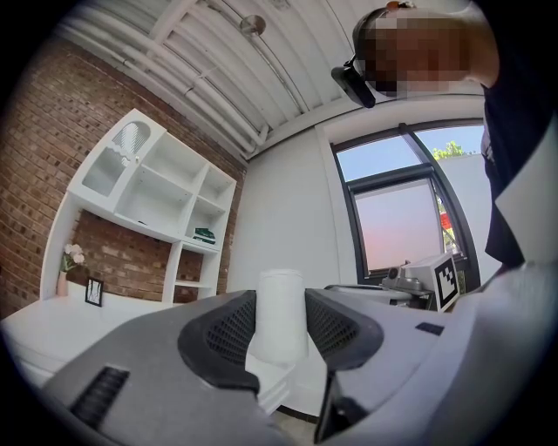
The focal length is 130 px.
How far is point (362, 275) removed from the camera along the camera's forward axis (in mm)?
849

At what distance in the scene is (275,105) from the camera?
139.6 centimetres

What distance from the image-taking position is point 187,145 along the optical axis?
1.135 meters

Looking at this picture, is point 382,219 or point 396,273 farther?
point 382,219

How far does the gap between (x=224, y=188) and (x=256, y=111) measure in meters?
1.219

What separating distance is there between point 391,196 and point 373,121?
102.8 centimetres

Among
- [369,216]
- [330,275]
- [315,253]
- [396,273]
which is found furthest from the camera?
[369,216]

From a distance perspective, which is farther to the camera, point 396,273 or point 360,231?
point 360,231

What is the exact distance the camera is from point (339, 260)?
770mm

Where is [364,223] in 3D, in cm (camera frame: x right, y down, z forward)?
(75.5, 0.6, 106.1)

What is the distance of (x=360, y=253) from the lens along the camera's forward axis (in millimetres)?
927

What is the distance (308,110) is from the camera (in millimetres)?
1412

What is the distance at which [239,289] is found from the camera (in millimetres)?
1127

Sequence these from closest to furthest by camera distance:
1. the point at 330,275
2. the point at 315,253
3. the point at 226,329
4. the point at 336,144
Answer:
the point at 226,329, the point at 330,275, the point at 315,253, the point at 336,144

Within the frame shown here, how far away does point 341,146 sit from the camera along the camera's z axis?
4.924 feet

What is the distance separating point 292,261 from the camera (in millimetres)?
959

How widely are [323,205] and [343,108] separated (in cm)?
133.1

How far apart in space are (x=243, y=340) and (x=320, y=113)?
1.941 meters

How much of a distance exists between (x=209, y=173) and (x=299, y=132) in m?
1.291

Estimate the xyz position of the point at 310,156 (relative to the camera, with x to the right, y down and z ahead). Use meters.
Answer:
(0.318, -0.700, 1.278)

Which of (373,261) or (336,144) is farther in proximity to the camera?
(336,144)

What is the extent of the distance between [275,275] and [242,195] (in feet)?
5.591

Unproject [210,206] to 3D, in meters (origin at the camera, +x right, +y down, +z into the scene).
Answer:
(-0.566, -0.136, 0.987)
